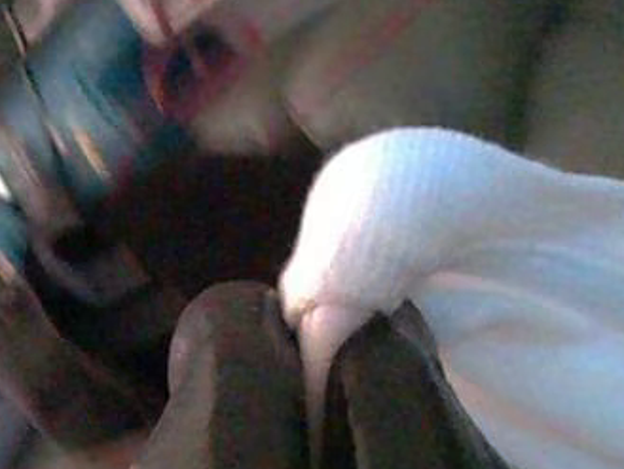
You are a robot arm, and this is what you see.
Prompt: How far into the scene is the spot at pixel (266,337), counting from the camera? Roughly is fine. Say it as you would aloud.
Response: seventy-four millimetres

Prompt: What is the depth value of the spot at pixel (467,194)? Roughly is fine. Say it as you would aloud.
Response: eighty-five millimetres

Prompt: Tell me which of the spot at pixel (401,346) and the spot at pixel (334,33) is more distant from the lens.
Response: the spot at pixel (334,33)

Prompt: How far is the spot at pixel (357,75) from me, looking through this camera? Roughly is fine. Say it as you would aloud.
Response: eight hundred sixteen millimetres

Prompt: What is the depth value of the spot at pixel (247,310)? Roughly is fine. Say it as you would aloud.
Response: seventy-six millimetres

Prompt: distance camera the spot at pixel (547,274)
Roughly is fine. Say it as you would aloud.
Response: one hundred four millimetres

